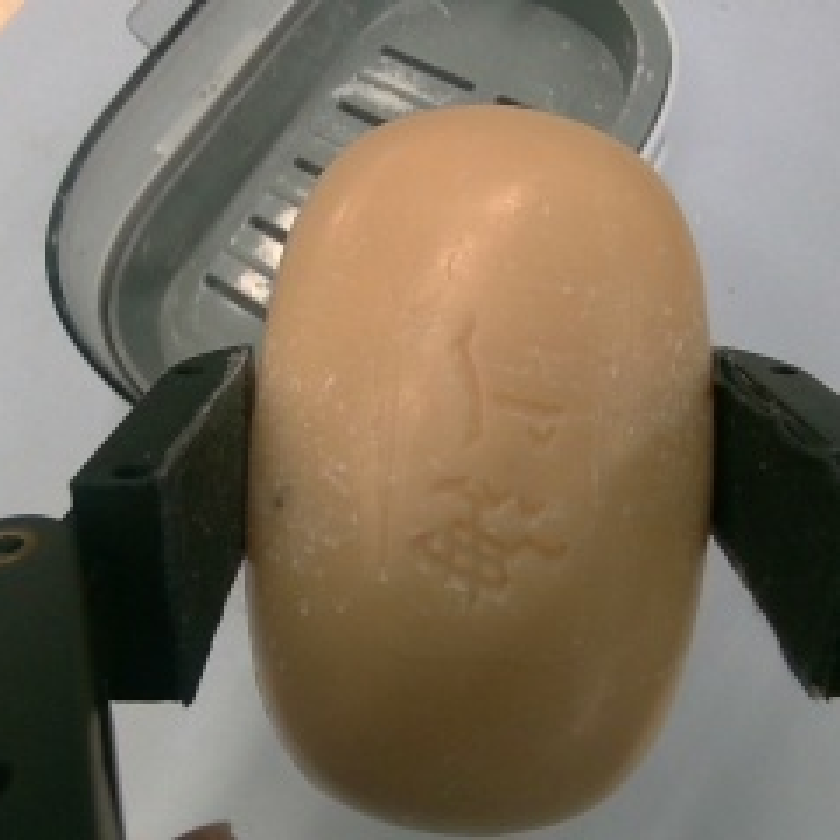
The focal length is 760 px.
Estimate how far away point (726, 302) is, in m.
0.190
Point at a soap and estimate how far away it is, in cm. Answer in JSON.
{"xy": [484, 428], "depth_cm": 8.5}
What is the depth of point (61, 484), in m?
0.186
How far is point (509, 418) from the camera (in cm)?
8.6
